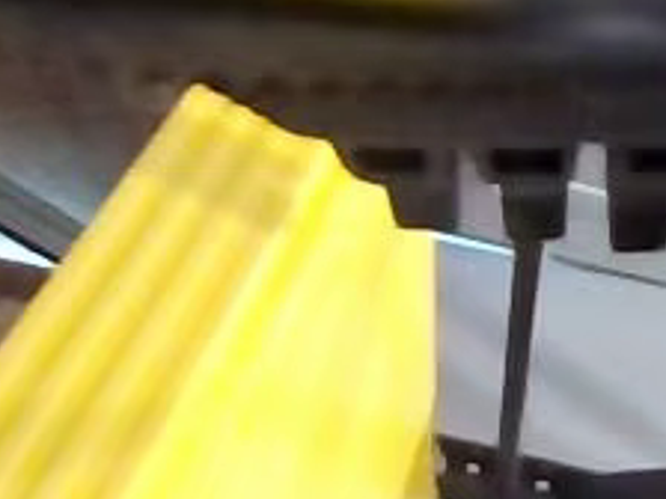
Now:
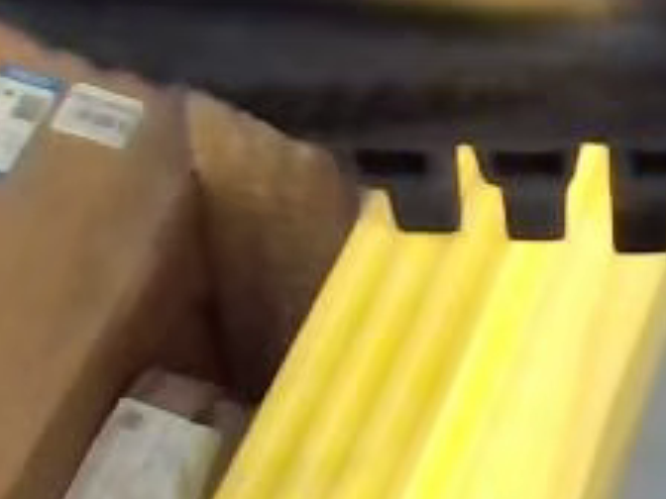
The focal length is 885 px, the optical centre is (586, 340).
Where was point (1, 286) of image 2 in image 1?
out of view
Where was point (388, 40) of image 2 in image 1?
on the gripper
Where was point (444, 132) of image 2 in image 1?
on the gripper
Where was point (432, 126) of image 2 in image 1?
on the gripper
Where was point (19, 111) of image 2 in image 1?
out of view
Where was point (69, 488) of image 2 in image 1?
out of view
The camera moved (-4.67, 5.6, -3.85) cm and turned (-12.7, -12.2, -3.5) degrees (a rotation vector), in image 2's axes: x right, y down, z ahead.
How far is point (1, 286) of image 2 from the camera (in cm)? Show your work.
Match in image 1: out of view, so can't triangulate
Depth ≈ 39.7 cm
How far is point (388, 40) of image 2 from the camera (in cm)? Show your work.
Match in image 1: it moves with the camera, so can't triangulate
Depth ≈ 5.2 cm
